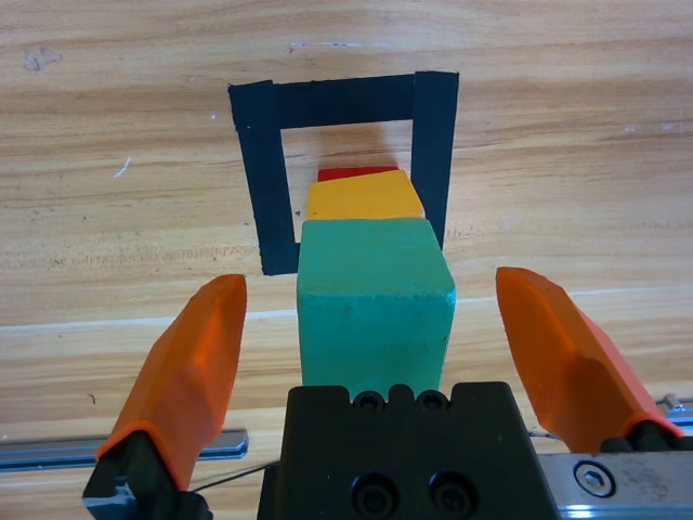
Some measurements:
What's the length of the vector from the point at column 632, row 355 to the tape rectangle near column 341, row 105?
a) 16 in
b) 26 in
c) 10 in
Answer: c
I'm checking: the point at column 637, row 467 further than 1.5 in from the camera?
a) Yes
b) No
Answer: a
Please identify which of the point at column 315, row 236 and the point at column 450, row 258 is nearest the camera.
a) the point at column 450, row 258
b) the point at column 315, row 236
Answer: b
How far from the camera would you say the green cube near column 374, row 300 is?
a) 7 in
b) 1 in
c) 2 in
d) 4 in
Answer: d
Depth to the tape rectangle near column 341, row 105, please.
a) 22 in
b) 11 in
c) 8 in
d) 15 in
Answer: c
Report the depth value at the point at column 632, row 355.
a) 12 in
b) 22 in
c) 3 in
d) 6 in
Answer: a
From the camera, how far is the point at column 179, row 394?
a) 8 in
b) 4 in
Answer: b
